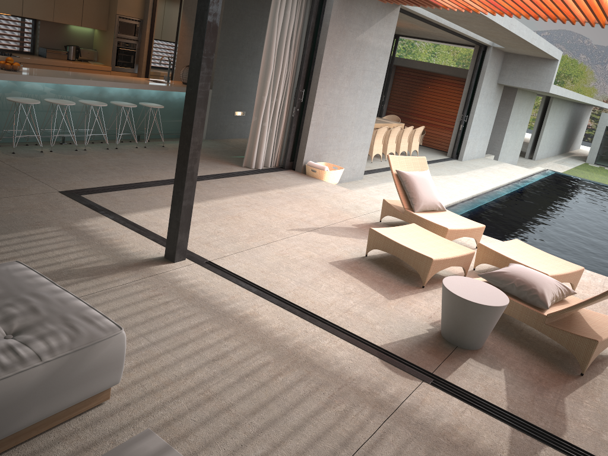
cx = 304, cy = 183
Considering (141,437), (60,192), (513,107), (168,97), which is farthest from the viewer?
(513,107)

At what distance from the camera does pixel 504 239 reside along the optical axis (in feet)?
26.0

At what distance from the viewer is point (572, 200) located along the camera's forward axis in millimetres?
12190

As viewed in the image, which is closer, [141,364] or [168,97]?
[141,364]

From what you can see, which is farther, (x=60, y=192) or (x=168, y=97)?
(x=168, y=97)

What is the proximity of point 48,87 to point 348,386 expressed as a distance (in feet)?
19.5

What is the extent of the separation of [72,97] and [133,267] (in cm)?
427

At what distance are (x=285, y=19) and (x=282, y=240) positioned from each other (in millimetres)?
3752

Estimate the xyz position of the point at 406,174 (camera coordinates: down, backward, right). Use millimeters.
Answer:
(-116, -6282, 1226)

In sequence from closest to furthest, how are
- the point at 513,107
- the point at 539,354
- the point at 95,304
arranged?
the point at 95,304 → the point at 539,354 → the point at 513,107

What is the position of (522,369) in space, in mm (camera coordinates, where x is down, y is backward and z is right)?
(1277, -3622, 1506)

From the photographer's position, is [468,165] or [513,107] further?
[513,107]

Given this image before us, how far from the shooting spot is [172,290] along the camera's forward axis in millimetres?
3747

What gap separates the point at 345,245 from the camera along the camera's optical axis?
17.7 feet

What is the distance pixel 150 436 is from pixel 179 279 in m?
1.94

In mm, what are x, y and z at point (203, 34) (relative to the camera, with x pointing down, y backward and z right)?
(-1074, -3775, -720)

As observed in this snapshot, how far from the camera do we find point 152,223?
499 centimetres

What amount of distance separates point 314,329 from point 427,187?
3.23m

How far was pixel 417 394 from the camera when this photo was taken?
3066mm

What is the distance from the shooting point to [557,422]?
3090mm

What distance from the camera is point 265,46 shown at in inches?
295

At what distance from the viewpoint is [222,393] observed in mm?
2750

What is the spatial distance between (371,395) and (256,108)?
5379 millimetres
